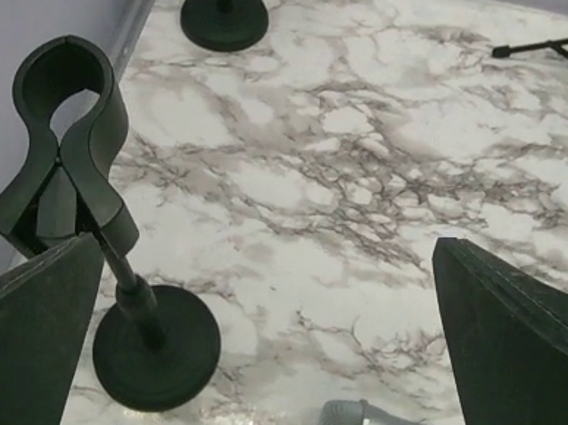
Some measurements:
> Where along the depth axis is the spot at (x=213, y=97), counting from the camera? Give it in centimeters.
65.8 cm
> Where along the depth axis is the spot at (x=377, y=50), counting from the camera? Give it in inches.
28.0 in
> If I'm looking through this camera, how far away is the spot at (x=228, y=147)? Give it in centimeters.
62.7 cm
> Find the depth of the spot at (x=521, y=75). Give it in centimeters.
71.0 cm
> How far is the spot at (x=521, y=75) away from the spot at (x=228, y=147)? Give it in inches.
15.2 in
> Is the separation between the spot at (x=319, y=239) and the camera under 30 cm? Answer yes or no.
No
